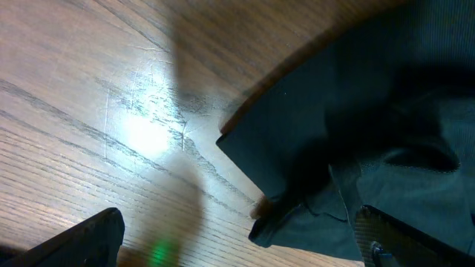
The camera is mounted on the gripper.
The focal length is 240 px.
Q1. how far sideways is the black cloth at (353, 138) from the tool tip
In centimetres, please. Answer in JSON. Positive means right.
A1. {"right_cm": 8.5}

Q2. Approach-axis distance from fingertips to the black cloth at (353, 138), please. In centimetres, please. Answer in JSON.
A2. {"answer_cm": 8.6}

